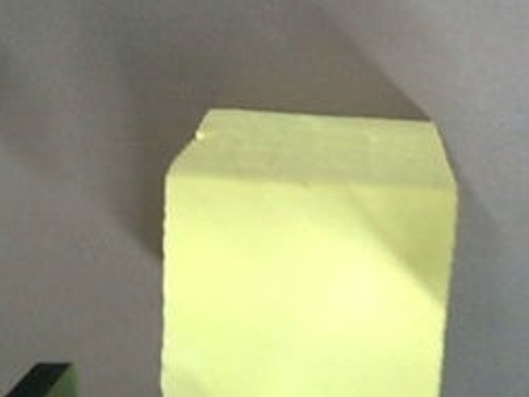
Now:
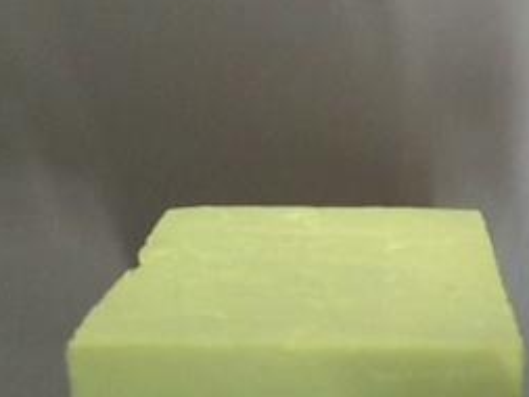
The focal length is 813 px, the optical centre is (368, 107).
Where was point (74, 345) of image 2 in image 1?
moved
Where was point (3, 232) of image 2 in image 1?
out of view
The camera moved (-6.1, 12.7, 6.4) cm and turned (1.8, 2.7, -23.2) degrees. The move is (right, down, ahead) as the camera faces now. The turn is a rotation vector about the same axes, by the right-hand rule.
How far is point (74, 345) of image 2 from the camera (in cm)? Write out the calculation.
Match in image 1: it moved, so can't triangulate
Depth ≈ 10.8 cm
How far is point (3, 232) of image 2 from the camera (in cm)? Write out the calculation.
Match in image 1: out of view, so can't triangulate
Depth ≈ 19.8 cm
